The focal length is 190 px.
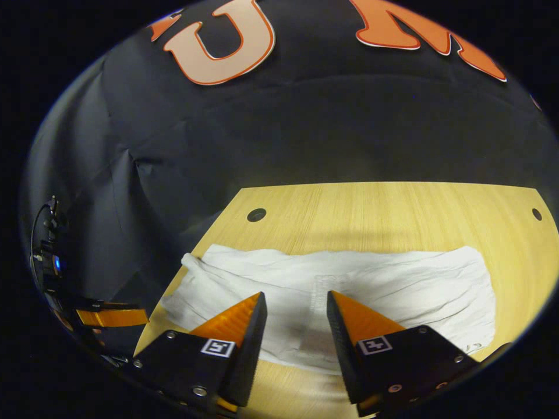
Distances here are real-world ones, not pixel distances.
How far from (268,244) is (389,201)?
0.310 m

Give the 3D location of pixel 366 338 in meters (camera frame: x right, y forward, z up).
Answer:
(0.044, 0.068, -0.073)

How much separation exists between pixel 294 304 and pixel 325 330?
0.229 ft

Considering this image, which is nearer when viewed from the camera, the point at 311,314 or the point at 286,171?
the point at 311,314

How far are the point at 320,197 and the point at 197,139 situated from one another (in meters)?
0.434

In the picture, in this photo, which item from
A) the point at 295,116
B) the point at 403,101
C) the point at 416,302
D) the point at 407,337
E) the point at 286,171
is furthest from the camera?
the point at 286,171

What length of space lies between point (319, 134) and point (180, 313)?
565 mm

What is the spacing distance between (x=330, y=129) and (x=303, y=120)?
6.8 centimetres

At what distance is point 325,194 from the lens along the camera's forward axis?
1.686 ft

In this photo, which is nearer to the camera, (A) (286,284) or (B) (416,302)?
(B) (416,302)

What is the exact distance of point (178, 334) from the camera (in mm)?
67

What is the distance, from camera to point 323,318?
0.728 ft

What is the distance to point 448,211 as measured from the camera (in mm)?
306

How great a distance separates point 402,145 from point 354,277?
1.194 ft

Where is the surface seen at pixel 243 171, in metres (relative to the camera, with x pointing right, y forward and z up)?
(-0.119, 0.623, 0.146)

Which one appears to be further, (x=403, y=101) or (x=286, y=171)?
(x=286, y=171)

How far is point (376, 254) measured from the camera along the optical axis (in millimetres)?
287

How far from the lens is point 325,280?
27.8 centimetres

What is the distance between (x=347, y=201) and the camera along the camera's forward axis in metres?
0.460

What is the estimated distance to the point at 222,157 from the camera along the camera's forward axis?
0.593 metres

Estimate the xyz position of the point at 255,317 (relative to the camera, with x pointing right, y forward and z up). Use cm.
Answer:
(-1.6, 10.4, -7.8)

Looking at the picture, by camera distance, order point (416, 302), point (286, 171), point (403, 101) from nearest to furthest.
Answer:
1. point (416, 302)
2. point (403, 101)
3. point (286, 171)

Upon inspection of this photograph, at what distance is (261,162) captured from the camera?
1.868ft
